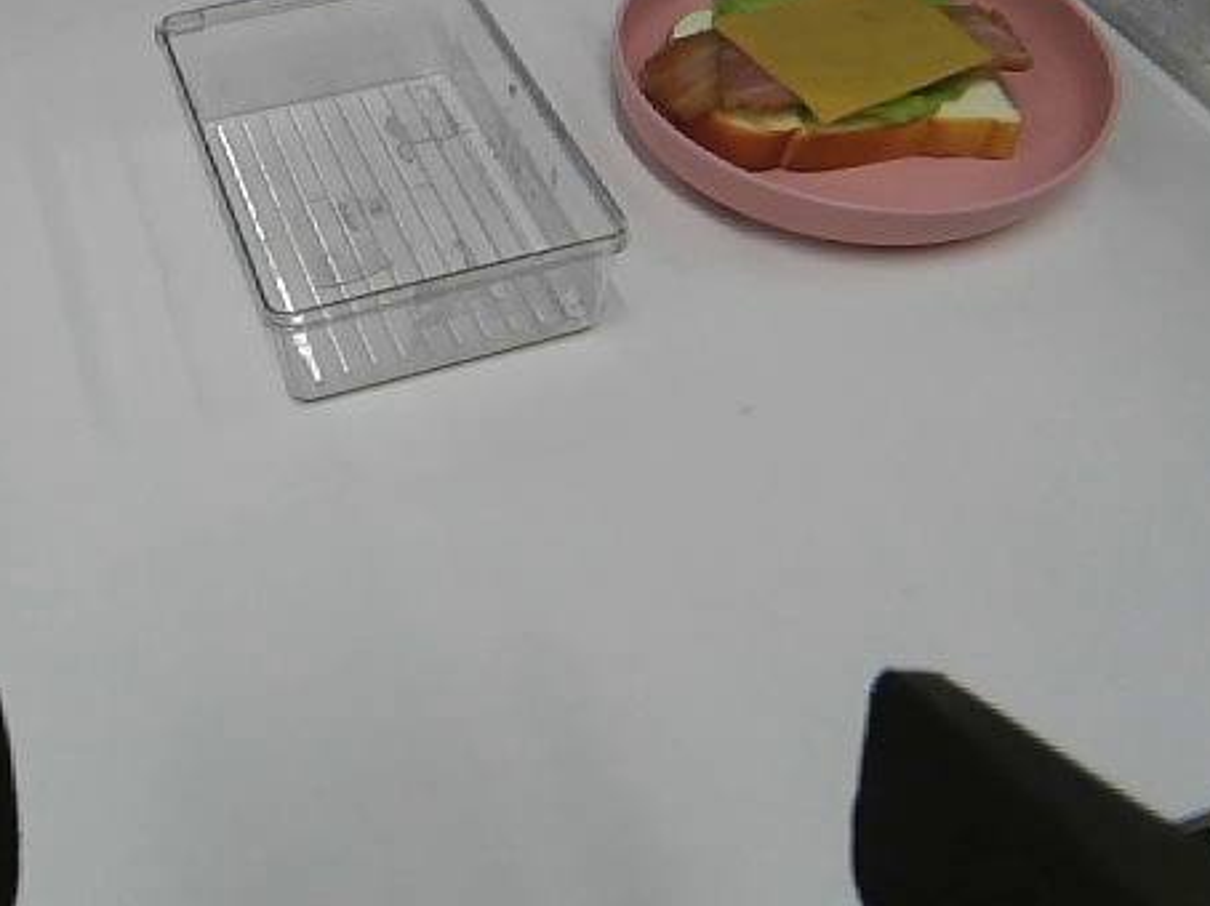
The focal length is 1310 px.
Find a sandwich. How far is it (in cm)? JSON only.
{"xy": [843, 67], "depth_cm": 54.7}
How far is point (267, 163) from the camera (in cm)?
56.0
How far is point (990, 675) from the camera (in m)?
0.402
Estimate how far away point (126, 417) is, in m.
0.469
